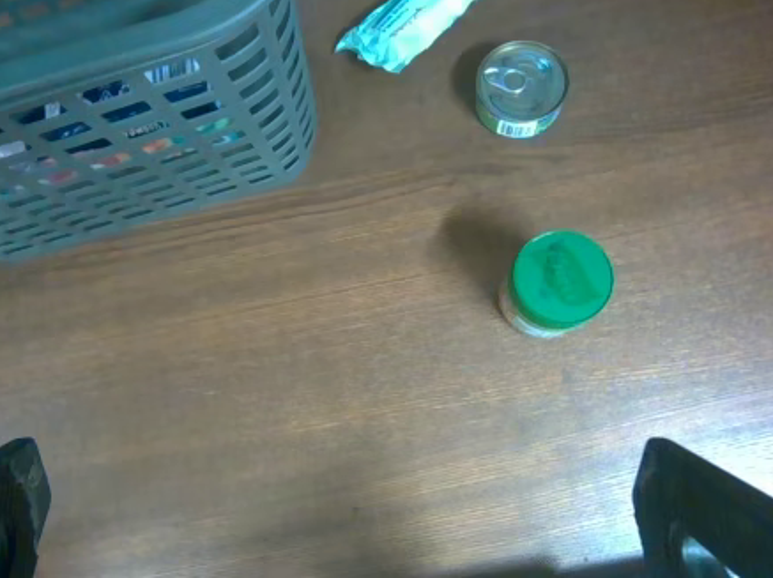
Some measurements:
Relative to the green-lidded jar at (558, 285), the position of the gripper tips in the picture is lower.
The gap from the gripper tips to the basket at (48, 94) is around 8.9 inches.
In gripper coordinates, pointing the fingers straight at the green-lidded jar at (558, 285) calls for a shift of 5.6 inches right and 4.1 inches down.
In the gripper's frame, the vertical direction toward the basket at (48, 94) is up.
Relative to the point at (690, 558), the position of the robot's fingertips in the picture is higher.
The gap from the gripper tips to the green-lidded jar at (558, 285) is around 12.7 inches.
